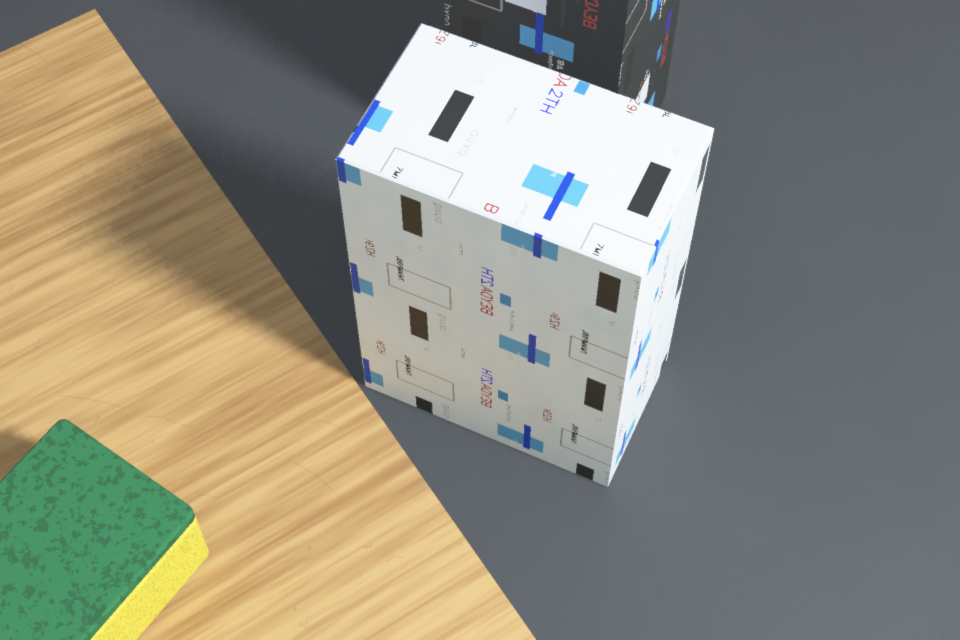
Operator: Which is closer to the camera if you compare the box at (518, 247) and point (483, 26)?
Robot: The box at (518, 247)
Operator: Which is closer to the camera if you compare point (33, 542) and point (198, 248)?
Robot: Point (33, 542)
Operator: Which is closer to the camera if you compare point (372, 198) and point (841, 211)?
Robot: Point (372, 198)
